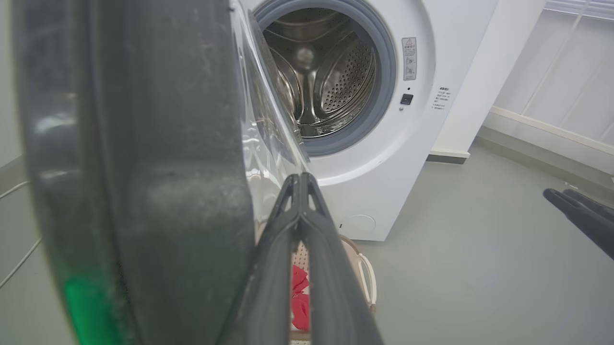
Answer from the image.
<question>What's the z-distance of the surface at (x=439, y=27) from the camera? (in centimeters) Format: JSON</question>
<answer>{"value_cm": 41.8}</answer>
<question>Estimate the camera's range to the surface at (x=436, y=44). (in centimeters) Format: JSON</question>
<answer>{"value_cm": 43.4}</answer>
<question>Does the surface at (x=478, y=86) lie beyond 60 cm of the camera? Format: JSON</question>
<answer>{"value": true}</answer>
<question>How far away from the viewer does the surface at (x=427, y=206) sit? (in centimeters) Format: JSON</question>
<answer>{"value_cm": 98.6}</answer>
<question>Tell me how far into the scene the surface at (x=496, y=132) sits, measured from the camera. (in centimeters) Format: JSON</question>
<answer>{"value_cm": 165.6}</answer>
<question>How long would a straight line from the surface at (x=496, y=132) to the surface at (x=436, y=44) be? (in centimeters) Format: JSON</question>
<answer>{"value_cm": 167.1}</answer>
